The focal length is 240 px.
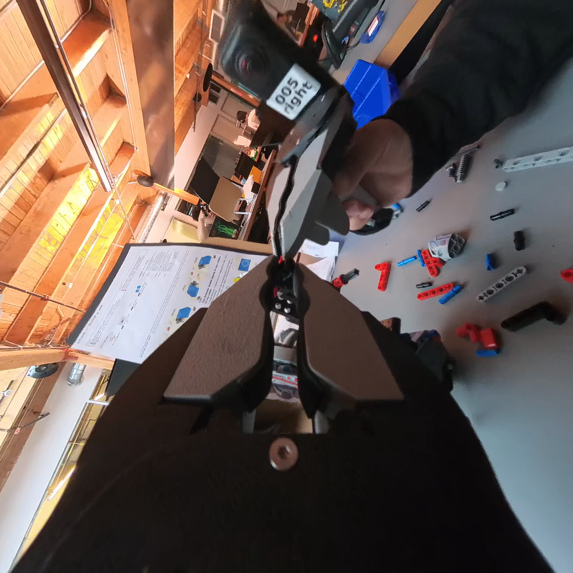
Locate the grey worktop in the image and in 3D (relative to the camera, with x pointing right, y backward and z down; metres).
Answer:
(511,434), at (0.152, -0.162, 0.100)

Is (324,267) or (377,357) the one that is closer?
(377,357)

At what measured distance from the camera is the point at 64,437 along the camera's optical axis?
4.800m

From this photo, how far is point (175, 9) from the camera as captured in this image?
4305mm

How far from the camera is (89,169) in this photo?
4447 millimetres

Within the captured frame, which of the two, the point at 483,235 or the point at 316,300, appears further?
the point at 483,235

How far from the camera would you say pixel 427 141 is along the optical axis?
0.212m

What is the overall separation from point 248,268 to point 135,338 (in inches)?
10.98

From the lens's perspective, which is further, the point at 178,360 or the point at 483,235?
the point at 483,235

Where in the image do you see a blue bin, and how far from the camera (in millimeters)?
[370, 89], 477 millimeters

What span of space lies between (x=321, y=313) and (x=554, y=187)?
23.7cm

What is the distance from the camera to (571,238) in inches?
6.70

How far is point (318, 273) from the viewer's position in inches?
19.28

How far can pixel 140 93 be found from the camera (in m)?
4.283

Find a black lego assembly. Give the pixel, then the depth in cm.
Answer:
(283, 302), 14.6 cm

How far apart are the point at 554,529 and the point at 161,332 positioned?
0.546 metres

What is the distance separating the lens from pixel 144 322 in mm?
518

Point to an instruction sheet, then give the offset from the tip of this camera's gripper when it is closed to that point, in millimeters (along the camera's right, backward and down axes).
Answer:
(161, 294), offset (-282, -390, 33)

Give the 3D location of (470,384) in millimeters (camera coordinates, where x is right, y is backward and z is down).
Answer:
(149, -194, 79)

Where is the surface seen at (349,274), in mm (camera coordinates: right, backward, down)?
(89, -341, -17)

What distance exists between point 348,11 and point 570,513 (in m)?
0.949
